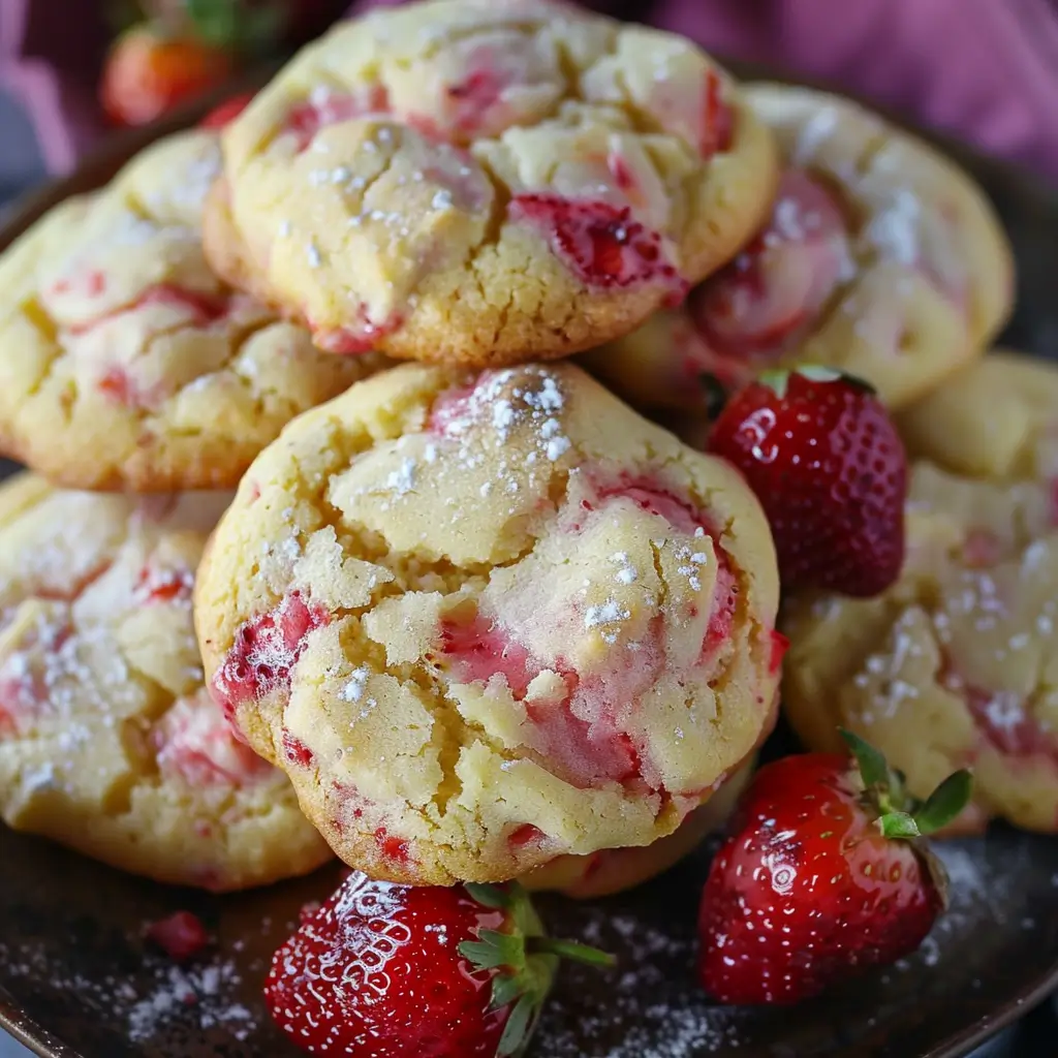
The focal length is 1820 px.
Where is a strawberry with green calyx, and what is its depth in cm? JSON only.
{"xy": [821, 877], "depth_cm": 22.5}
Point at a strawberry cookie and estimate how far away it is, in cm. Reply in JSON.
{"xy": [492, 623], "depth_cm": 22.0}
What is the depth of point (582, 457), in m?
0.229
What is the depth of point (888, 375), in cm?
26.5
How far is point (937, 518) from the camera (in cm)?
27.0
